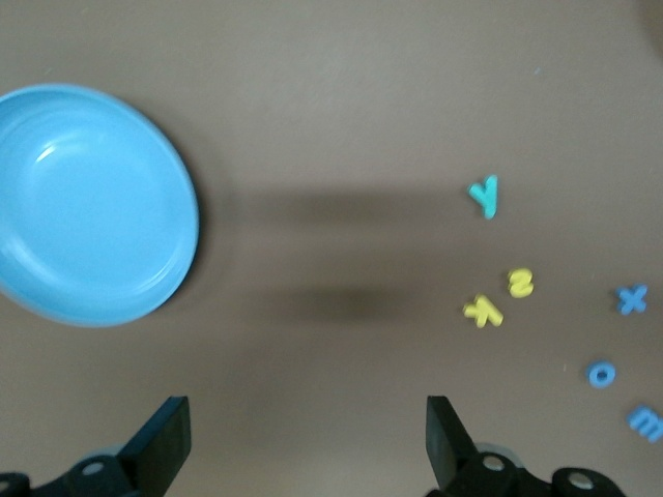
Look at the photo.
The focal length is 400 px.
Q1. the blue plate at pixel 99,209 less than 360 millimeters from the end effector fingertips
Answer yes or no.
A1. Yes

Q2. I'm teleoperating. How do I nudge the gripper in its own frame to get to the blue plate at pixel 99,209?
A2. 190 millimeters left, then 83 millimeters up, then 182 millimeters forward

